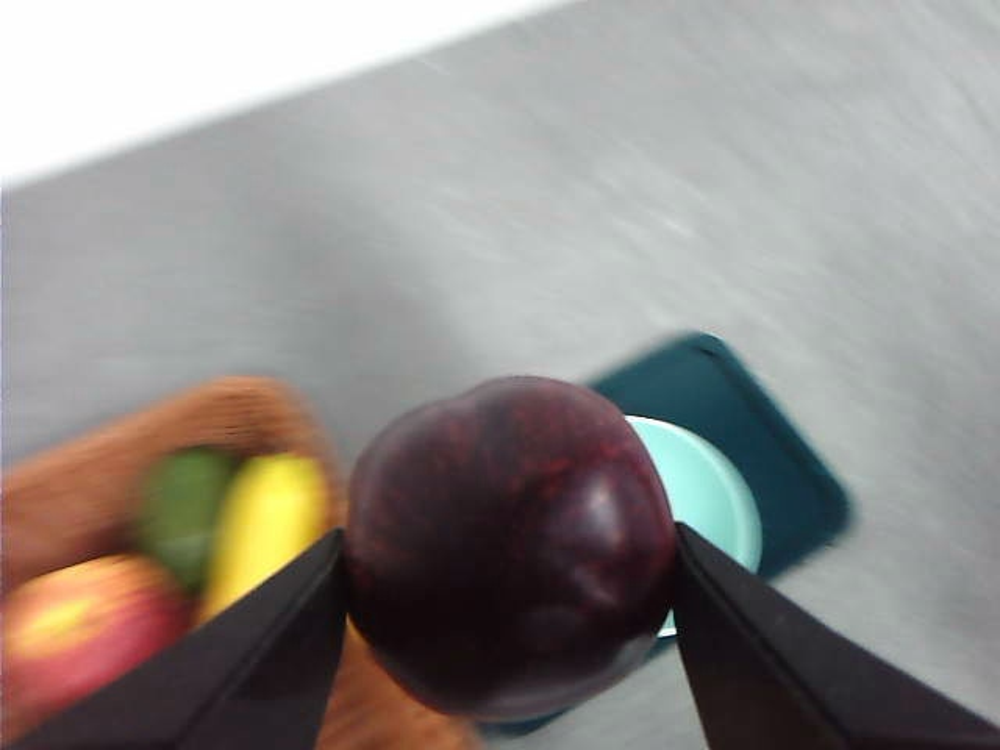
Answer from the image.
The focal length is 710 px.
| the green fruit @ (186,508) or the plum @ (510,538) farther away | The green fruit. |
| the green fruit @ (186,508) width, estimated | 4 centimeters. |
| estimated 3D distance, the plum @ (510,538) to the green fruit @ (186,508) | 32 centimeters. |
